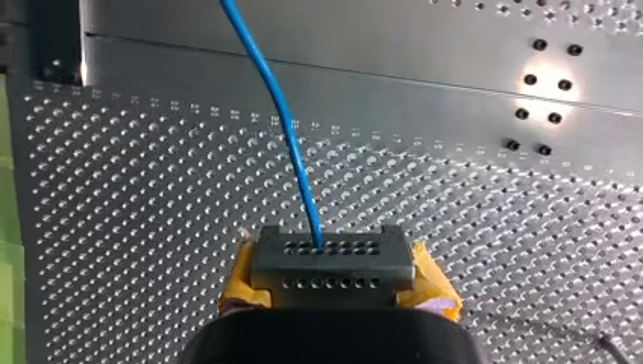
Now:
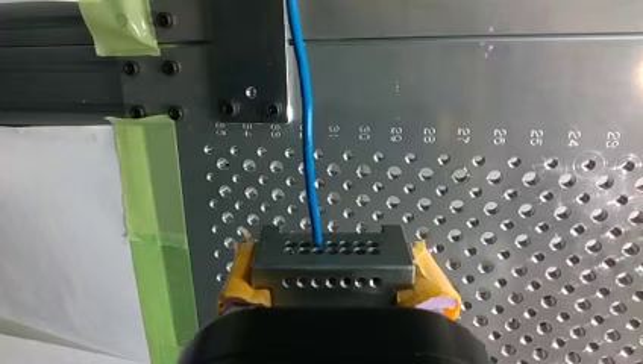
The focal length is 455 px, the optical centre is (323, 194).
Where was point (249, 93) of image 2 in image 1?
[56, 63]
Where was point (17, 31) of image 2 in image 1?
out of view
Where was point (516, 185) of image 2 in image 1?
[225, 142]
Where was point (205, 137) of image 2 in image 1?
[26, 90]
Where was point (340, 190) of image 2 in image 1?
[119, 135]
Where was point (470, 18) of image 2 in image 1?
[194, 37]
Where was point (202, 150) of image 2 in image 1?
[24, 99]
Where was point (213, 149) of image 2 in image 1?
[32, 98]
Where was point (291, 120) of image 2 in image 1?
[87, 84]
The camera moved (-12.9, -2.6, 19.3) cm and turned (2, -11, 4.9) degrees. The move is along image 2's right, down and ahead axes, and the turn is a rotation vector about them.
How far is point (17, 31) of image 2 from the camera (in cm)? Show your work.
Same point in image 1: out of view, so can't triangulate
Depth ≈ 33.9 cm
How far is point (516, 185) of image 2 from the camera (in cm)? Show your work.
Same point in image 1: (225, 142)
Lens distortion: small
With the camera's turn undone = (225, 142) rotated by (-2, 11, -4.9) degrees = (311, 164)
Parallax in x = 311 - 516 = -205 px
Pixels from centre = 311 - 323 = -12 px
Depth = (focal length * move right - pixels from centre * move ahead) / parallax = (455 * (-12.9) - (-12) * 19.3) / (-205) = (-5869.5 - (-231.6)) / (-205) = -5637.9 / (-205) = 27.5 cm
